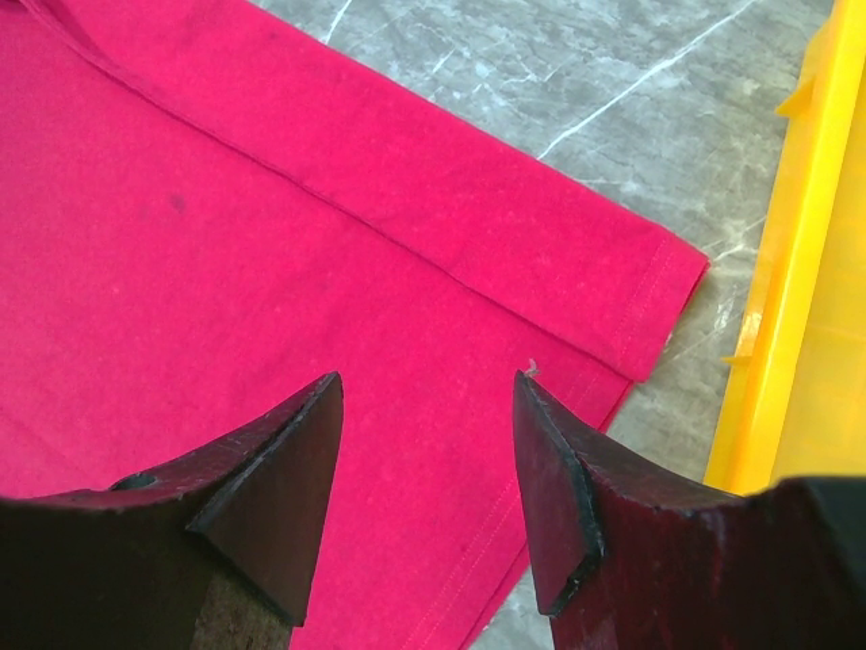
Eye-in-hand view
Lining my fingers up with the crimson cloth at (241, 217) takes a sideways move of 10.4 cm left.
The yellow tray at (809, 362) lies to the gripper's right.
